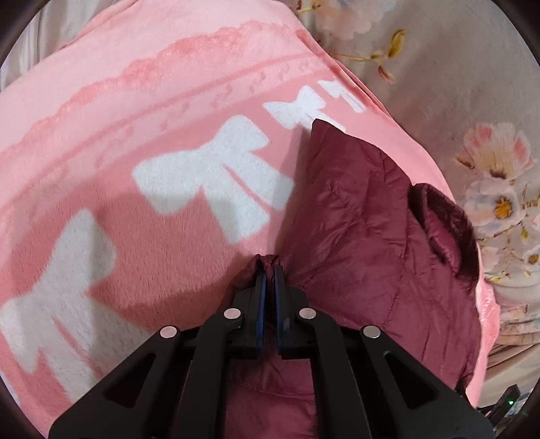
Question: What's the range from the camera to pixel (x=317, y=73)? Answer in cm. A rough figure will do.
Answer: 28 centimeters or so.

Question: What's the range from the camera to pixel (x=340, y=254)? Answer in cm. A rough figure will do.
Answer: 12 centimeters or so.

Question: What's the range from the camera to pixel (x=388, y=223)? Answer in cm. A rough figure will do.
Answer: 15 centimeters or so.

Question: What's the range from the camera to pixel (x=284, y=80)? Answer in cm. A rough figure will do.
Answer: 23 centimeters or so.

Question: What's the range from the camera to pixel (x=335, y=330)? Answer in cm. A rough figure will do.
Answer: 7 centimeters or so.

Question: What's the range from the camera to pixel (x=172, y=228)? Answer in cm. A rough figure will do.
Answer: 11 centimeters or so.

